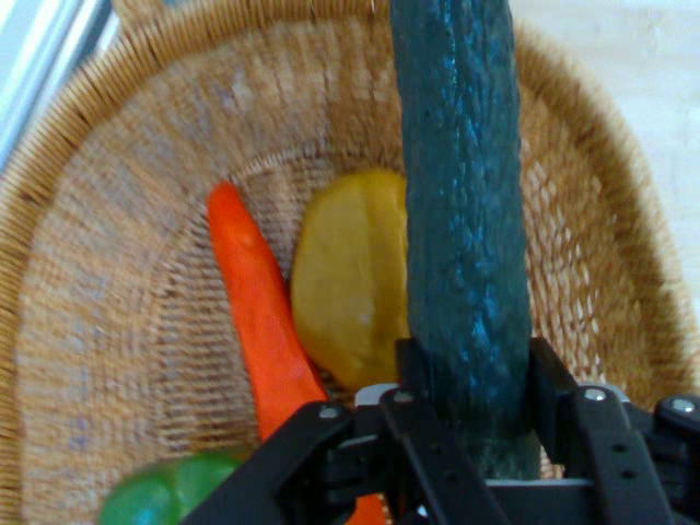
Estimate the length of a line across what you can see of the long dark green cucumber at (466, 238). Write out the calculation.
Real size: about 3.0 cm
Endpoints: (408, 242), (525, 235)
Apparent size = sqrt((525 - 408)^2 + (242 - 235)^2) = 117 px
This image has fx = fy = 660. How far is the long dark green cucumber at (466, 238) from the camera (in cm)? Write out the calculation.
Depth = focal length * real size / apparent size = 660 * 3.0 / 117 = 16.9 cm
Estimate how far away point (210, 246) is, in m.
0.326
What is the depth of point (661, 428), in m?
0.139
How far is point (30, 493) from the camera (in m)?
0.264
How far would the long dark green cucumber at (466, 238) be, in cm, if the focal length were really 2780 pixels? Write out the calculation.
Depth = focal length * real size / apparent size = 2780 * 3.0 / 117 = 71.3 cm
